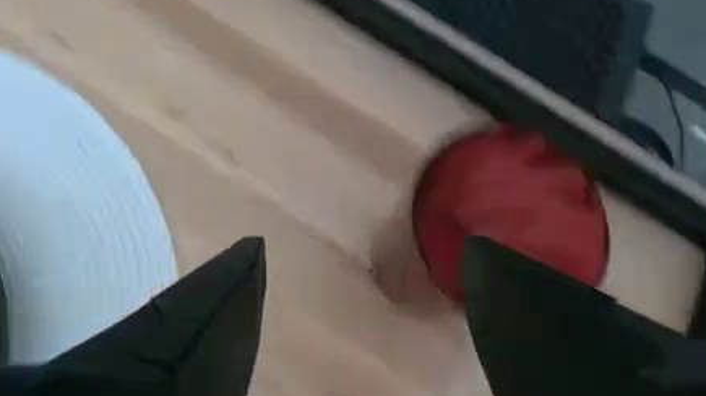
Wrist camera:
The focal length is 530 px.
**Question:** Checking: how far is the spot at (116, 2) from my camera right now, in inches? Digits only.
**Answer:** 13.3

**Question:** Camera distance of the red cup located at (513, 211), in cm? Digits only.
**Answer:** 23.3

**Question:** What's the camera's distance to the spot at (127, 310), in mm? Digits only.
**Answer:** 292

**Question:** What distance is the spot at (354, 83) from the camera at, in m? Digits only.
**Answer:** 0.363

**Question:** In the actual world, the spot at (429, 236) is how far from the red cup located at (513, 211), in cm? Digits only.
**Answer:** 3.7

